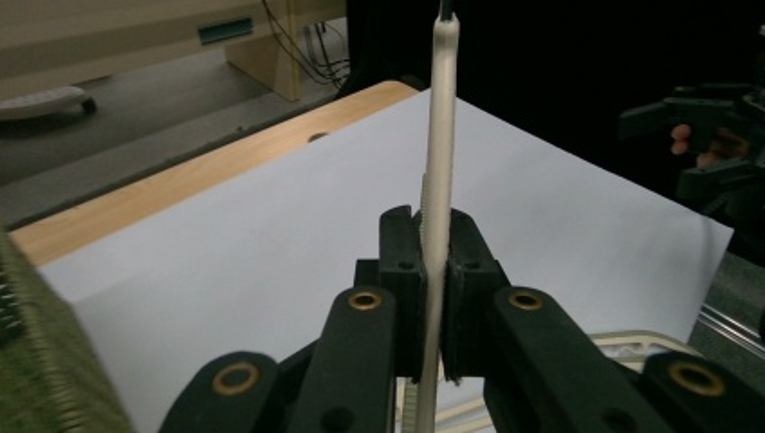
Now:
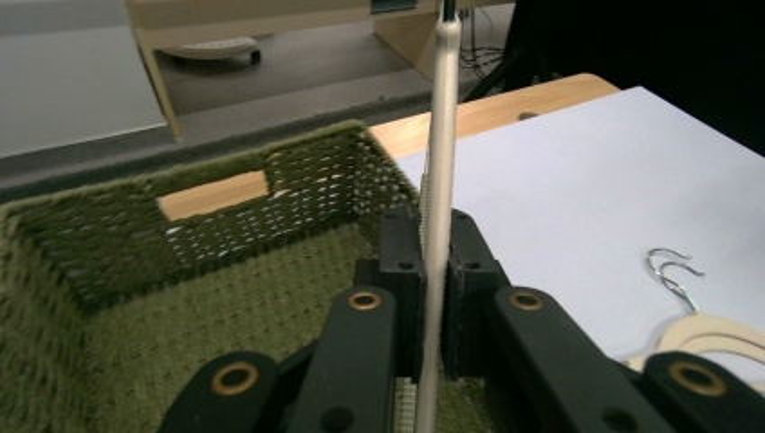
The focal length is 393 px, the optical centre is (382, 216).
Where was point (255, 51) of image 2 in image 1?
[86, 100]
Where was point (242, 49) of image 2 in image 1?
[68, 101]
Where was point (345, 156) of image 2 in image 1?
out of view
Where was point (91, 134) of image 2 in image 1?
out of view
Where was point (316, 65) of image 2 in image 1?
[164, 105]
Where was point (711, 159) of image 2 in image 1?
[494, 150]
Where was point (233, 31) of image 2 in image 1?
[32, 85]
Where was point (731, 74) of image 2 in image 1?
[533, 59]
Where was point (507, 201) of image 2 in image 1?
[272, 242]
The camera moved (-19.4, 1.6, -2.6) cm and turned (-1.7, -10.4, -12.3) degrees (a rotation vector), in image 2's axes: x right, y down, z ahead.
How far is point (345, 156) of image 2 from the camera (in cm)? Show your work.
Same point in image 1: out of view, so can't triangulate
Depth: about 35.5 cm
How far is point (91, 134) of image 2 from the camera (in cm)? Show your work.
Same point in image 1: out of view, so can't triangulate
Depth: about 127.9 cm
